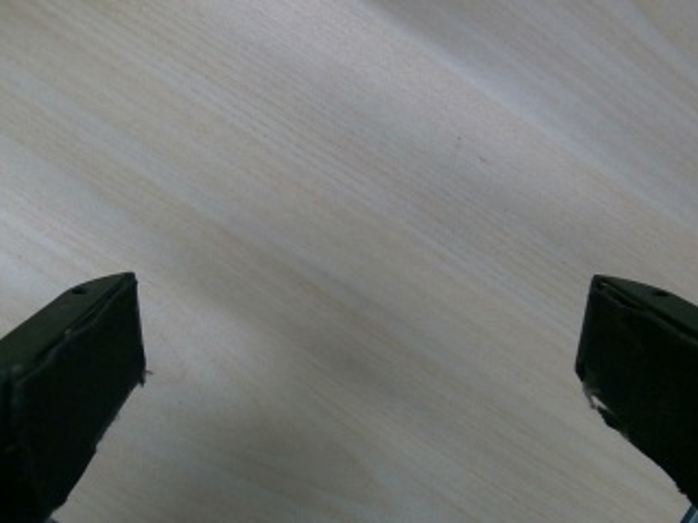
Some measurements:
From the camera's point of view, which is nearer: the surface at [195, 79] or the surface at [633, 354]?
In this photo, of the surface at [195, 79] and the surface at [633, 354], the one closer to the camera is the surface at [633, 354].

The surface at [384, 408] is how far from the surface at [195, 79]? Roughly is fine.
Measured point to point, the surface at [195, 79] and the surface at [384, 408] are 122 mm apart.

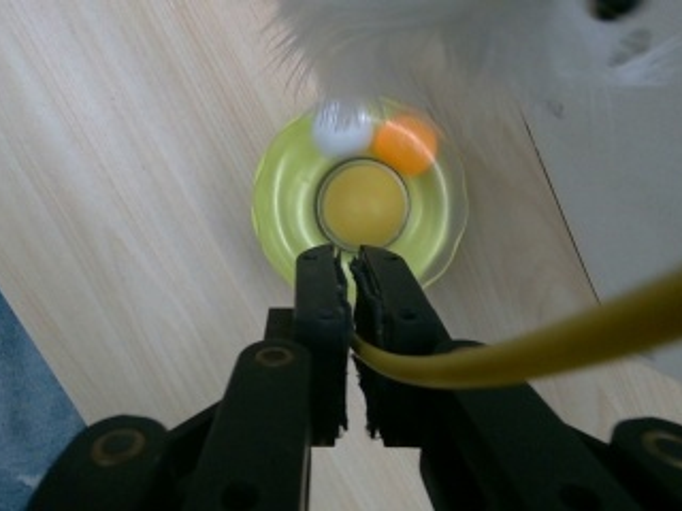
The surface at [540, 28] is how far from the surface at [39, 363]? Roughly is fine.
Measured point to point, the surface at [39, 363] and the surface at [540, 28] are 303 mm apart.

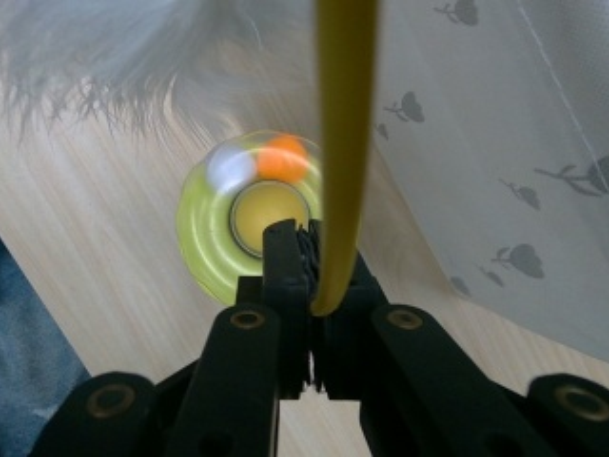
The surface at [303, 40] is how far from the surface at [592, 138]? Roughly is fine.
Measured point to point, the surface at [592, 138] and the surface at [303, 40] are 208 mm apart.

